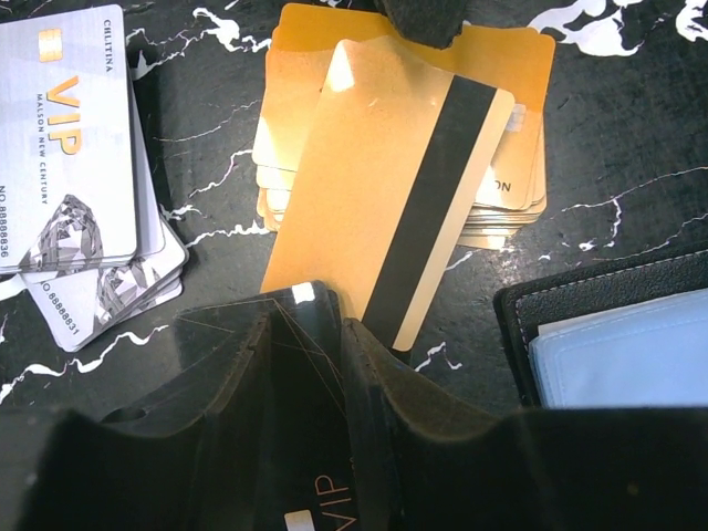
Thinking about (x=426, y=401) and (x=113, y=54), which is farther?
(x=113, y=54)

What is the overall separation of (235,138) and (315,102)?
0.118ft

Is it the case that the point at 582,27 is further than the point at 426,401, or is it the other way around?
the point at 582,27

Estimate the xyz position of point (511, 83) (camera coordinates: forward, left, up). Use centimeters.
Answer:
(14.9, -4.7, 5.5)

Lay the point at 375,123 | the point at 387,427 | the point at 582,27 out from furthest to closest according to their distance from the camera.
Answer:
the point at 582,27 > the point at 375,123 > the point at 387,427

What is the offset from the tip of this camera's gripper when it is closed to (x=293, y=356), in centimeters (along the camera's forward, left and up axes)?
(0.3, 0.3, -1.0)

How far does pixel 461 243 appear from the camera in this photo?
6.48 inches

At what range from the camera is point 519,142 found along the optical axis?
0.148m

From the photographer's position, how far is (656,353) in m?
0.147

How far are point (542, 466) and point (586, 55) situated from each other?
0.170 meters

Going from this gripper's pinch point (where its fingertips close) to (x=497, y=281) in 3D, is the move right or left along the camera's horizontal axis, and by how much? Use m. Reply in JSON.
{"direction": "right", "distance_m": 0.063}

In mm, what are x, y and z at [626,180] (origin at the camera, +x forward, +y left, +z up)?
(164, -89, 28)

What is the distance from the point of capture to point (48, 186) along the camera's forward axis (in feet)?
0.505

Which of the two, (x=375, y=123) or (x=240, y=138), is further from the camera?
(x=240, y=138)

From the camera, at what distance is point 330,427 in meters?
0.152

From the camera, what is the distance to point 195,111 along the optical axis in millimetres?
171

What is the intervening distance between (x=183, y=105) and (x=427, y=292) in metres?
0.111

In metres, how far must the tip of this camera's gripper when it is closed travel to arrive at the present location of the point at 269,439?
0.038

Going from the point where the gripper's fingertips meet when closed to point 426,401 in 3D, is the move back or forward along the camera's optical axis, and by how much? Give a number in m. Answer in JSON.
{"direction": "back", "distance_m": 0.066}

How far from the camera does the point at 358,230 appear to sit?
15.2 cm

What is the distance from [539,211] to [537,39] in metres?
0.052

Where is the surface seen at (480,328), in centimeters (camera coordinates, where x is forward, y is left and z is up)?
(16.4, -4.2, -2.1)

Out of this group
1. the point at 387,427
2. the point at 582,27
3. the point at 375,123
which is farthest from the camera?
the point at 582,27

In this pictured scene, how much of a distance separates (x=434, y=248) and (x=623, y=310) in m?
0.058

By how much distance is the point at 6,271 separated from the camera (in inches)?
6.13

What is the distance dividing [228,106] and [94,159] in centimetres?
5.0

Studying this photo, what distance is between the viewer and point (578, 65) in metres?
0.166
